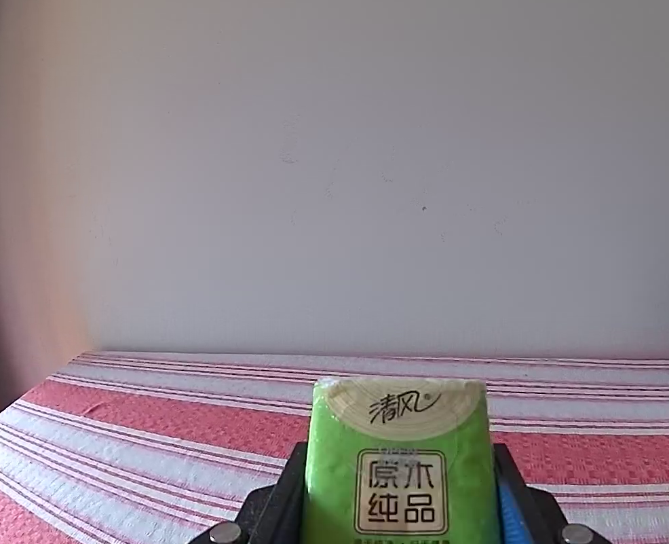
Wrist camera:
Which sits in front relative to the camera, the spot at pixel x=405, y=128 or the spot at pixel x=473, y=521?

The spot at pixel x=473, y=521

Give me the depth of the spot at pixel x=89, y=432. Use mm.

About 298 millimetres

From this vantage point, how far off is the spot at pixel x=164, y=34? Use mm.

About 374 millimetres

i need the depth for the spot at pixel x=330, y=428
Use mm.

About 99 millimetres

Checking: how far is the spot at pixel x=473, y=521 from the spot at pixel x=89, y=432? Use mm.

About 339 millimetres

